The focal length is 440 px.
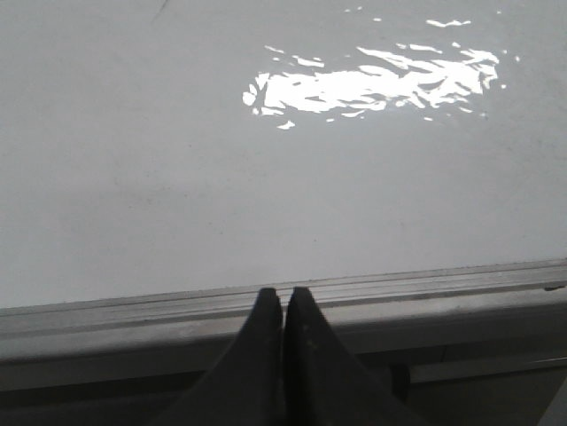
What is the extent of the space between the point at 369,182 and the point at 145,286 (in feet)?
0.331

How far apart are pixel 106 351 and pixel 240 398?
10.4 cm

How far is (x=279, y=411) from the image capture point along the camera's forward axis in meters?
0.068

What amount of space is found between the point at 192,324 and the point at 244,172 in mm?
64

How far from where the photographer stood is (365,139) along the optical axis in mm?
195

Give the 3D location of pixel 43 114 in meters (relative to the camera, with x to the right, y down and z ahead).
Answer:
(-0.098, -0.033, 0.181)

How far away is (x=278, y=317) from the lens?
0.094m

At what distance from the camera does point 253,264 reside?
0.569ft

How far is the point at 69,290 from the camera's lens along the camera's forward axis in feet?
0.542

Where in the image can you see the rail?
[398, 288]

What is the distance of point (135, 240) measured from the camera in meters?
0.175

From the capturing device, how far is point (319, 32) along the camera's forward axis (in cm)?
20.4

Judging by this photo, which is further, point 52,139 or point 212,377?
point 52,139

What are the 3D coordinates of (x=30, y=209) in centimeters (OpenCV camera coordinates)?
(-9.8, 0.5, 17.1)

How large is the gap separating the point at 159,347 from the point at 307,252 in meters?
0.065

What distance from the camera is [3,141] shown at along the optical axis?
0.176m

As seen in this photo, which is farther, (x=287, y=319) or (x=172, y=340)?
(x=172, y=340)

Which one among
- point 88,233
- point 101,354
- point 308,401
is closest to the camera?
point 308,401
